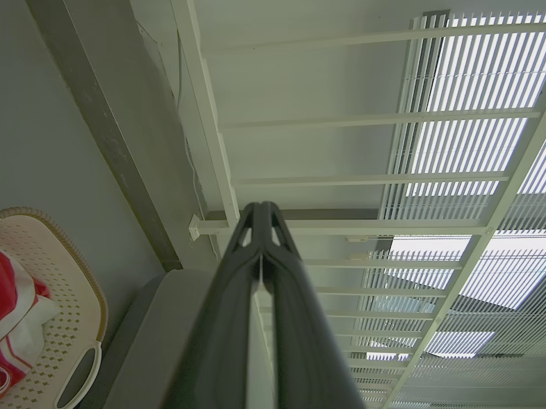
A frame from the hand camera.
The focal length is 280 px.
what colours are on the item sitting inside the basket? red and white
Compare the depth of the basket at (x=58, y=273) and the spot at pixel (x=104, y=74); which is closer to the camera? Format: JSON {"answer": "basket at (x=58, y=273)"}
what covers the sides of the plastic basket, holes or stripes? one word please holes
How far is the basket at (x=58, y=273) away from the spot at (x=206, y=113)? [millimeters] Format: JSON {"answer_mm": 475}
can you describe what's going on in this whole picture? the view is tilted sideways, with a dark gripper pointing in from the bottom centre. there's a pale wall, a white frame of bars and slatted blinds with bright light coming through on the right. at the lower left, a light-coloured basket holds something red and white.
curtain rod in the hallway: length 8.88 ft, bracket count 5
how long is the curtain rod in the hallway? the curtain rod in the hallway is 8.88 ft long.
